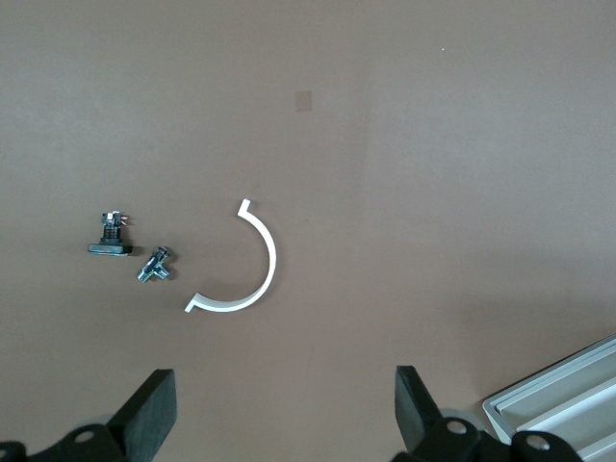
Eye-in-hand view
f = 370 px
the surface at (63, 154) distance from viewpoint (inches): 22
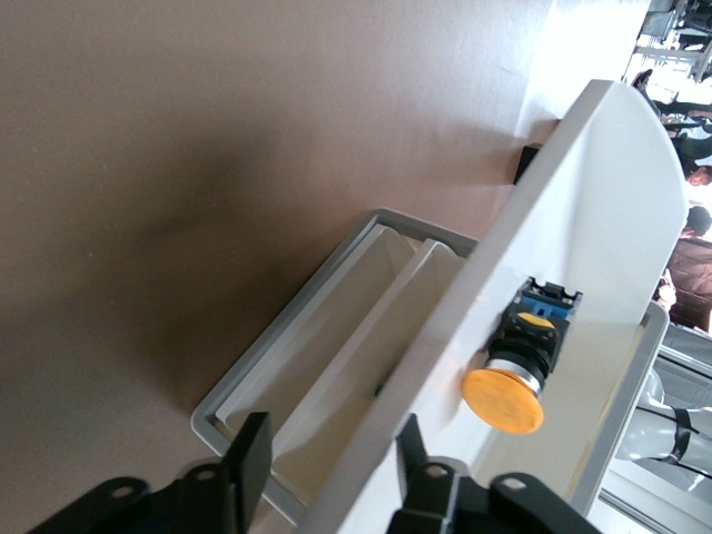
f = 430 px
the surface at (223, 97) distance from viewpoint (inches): 11
